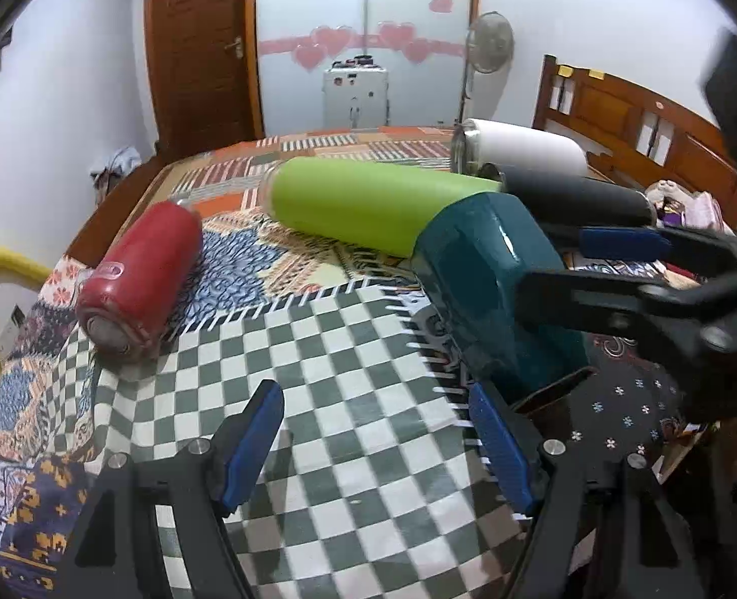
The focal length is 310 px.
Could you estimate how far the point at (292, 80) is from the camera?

Approx. 1.585 m

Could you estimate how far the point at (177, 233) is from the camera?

Approx. 0.178 m

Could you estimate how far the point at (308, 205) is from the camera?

Approx. 0.206 m

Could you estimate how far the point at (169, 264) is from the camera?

Approx. 0.166 m

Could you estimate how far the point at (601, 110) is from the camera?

Approx. 0.920 m

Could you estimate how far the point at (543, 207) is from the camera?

Approx. 0.194 m

